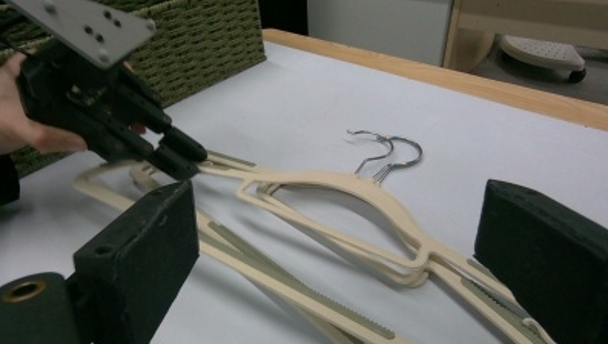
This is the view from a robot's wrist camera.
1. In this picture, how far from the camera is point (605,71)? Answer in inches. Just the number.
62.4
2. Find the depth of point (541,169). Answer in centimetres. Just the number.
29.5
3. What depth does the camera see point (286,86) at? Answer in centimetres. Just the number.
46.5
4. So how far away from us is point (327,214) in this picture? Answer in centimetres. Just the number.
28.1
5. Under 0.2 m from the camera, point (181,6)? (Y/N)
N.
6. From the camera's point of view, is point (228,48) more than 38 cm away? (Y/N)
Y.
